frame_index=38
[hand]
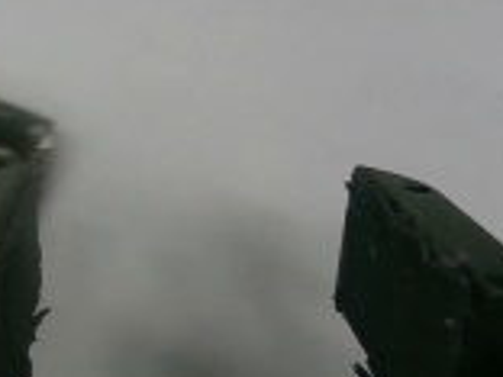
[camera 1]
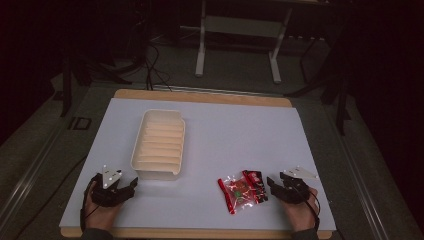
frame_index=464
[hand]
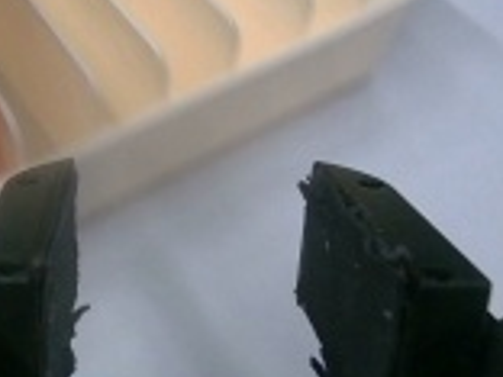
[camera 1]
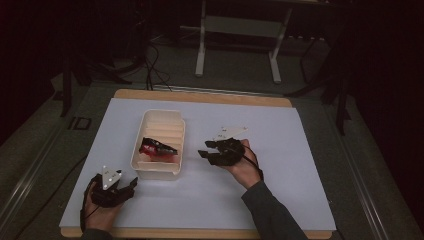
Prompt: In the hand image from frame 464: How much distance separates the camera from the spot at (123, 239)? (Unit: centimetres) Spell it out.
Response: twenty-three centimetres

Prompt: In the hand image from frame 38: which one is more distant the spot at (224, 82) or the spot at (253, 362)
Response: the spot at (224, 82)

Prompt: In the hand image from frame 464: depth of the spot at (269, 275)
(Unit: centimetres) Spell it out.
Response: twenty-three centimetres

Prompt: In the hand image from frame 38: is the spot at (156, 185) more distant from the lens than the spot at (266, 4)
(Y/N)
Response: N

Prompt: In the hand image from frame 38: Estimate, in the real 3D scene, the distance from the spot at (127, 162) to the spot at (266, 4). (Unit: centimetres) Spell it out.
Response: six centimetres

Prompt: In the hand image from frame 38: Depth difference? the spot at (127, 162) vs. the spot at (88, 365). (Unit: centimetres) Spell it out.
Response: two centimetres

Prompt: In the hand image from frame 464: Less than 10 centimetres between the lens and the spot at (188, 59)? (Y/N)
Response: N

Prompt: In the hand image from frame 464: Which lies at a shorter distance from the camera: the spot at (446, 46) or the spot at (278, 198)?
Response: the spot at (278, 198)

